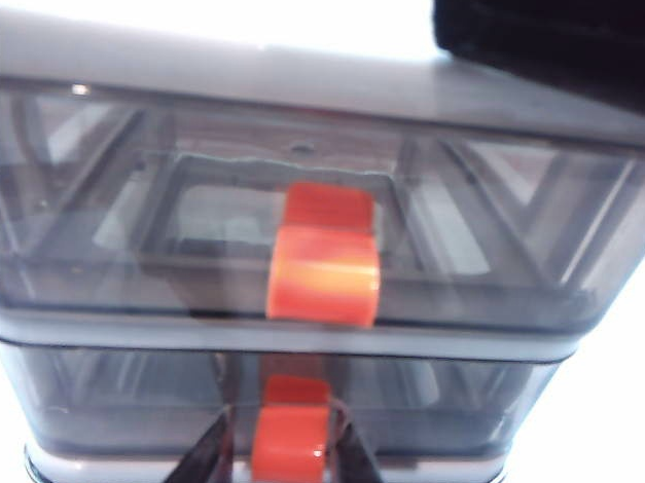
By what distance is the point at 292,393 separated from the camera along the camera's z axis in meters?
0.10

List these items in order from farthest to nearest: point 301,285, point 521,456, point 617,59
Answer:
point 521,456 → point 301,285 → point 617,59

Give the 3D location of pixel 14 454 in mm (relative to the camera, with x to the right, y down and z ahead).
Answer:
(-112, 78, 171)

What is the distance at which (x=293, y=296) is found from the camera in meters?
0.07

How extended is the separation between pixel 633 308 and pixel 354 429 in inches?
11.03

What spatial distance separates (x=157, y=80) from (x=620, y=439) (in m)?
0.24

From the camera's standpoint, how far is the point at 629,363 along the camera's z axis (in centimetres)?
25.3

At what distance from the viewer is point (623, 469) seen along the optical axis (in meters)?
0.20

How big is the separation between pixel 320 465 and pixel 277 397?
1.6 centimetres

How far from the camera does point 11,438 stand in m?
0.18

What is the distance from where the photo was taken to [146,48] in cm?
6.3

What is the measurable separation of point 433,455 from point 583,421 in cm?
13.7

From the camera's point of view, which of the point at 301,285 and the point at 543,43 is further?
the point at 301,285

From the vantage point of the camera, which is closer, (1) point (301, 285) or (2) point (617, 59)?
(2) point (617, 59)

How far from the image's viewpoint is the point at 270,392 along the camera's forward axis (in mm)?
100

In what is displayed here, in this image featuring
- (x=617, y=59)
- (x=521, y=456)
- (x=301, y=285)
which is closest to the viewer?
(x=617, y=59)

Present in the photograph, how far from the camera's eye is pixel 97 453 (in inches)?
4.31

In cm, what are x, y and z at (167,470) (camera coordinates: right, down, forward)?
(-3.6, 5.3, 10.9)

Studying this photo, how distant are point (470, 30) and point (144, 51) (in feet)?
0.14

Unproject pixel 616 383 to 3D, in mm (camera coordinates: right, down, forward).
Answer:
(151, 73, 239)

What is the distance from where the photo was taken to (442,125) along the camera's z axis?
0.07 meters
